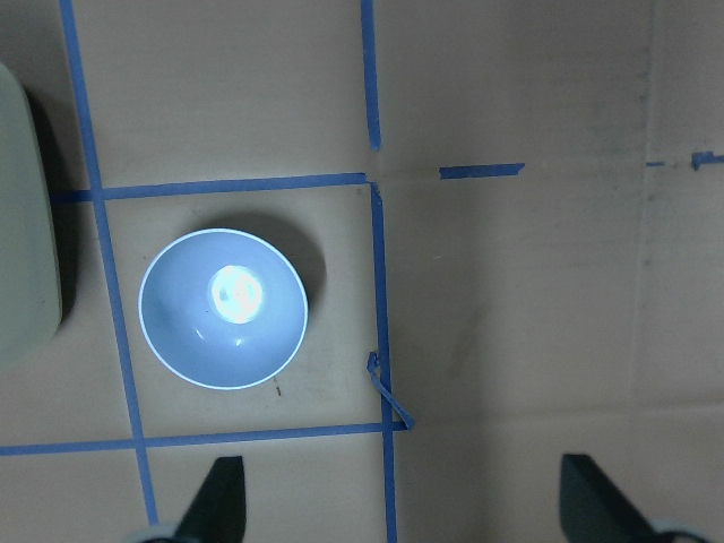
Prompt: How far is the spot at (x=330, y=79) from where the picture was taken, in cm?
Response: Roughly 43.7 centimeters from the viewpoint.

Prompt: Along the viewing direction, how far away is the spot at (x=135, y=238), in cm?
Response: I'd say 46.4 centimeters.

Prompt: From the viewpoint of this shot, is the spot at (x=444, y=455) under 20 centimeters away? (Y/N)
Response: N

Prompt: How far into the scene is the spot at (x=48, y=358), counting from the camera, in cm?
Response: Its depth is about 48.6 centimeters.

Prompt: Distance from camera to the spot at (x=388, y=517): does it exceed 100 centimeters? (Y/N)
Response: N

